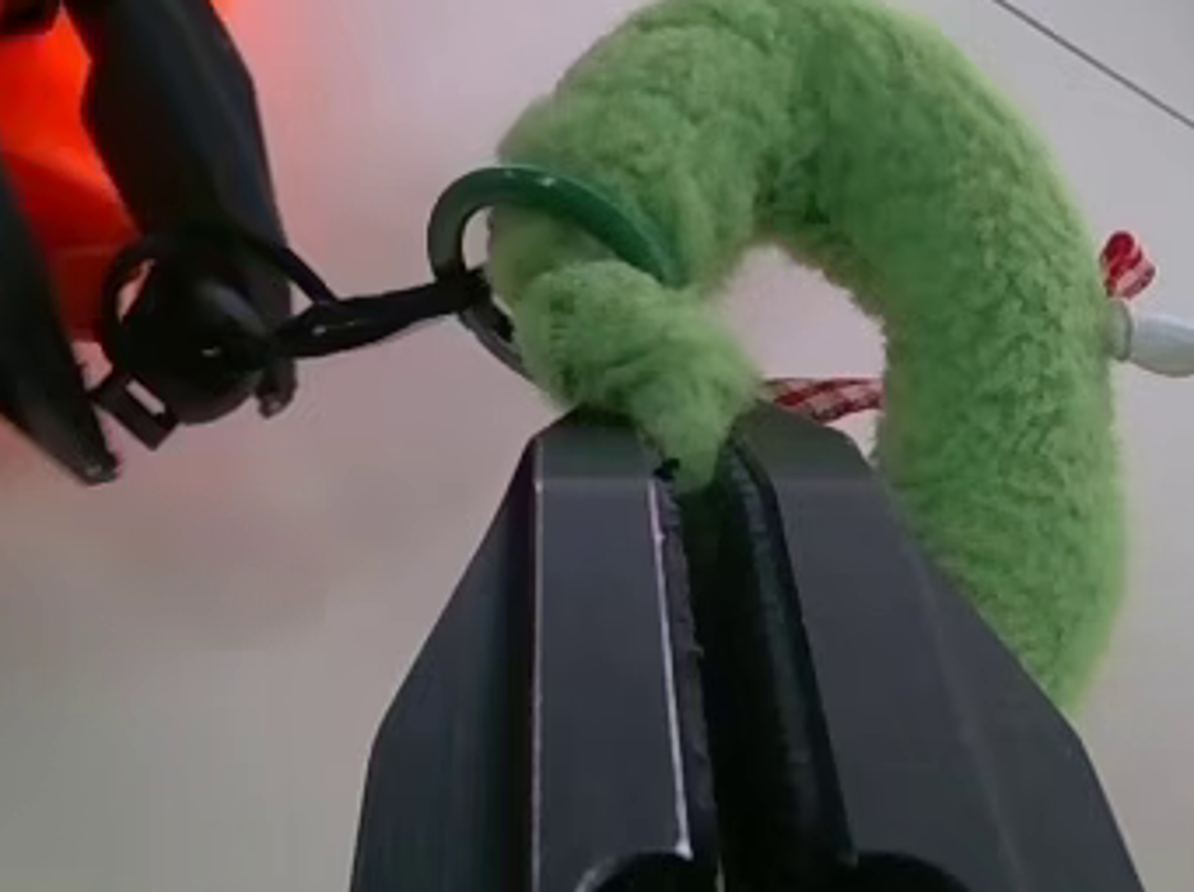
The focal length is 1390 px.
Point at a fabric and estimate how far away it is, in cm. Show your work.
Location: (803, 117)
Opposite edges: (547, 101), (1114, 435)
Size in pixels = sqrt((1114 - 547)^2 + (435 - 101)^2) = 658 px
Actual size: about 5.7 cm
Depth = focal length * actual size / size in pixels = 1390 * 5.7 / 658 = 12.0 cm
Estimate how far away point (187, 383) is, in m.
0.154
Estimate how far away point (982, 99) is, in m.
0.118
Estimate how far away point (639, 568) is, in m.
0.071
